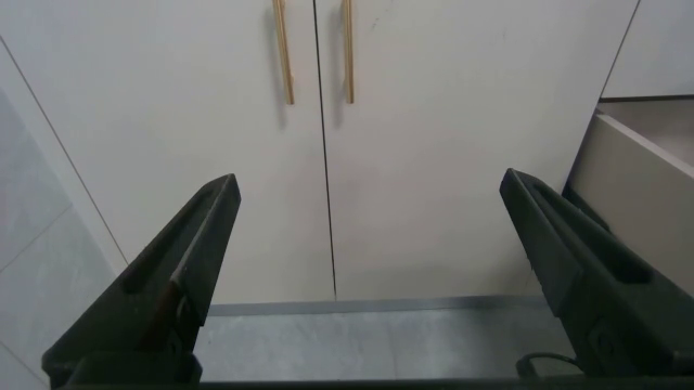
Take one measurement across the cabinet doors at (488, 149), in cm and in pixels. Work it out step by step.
Physical span ≈ 39.9 cm
Edge pixels: (328, 149), (577, 149)
Span in the image = 577 - 328 = 249 px
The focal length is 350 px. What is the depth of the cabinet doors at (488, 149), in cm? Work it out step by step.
Distance from the camera = focal length × physical span / span in the image = 350 × 39.9 / 249 = 56.1 cm
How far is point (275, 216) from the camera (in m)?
0.63
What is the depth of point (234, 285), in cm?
73.6
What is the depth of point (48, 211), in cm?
55.3
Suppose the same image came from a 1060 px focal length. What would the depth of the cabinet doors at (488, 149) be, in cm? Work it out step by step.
Distance from the camera = focal length × physical span / span in the image = 1060 × 39.9 / 249 = 169.9 cm
